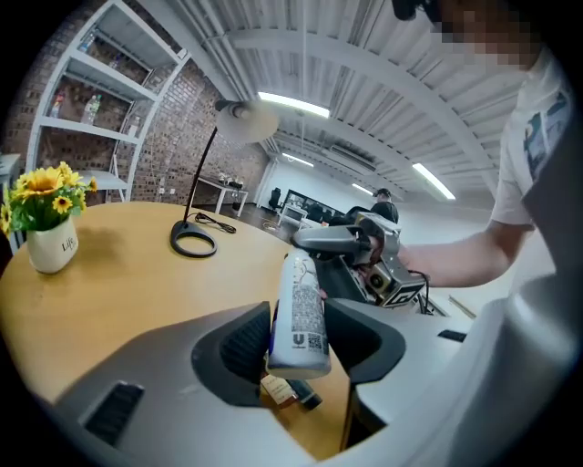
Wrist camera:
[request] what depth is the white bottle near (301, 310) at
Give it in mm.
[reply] 98
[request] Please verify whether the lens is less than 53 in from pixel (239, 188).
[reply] No.
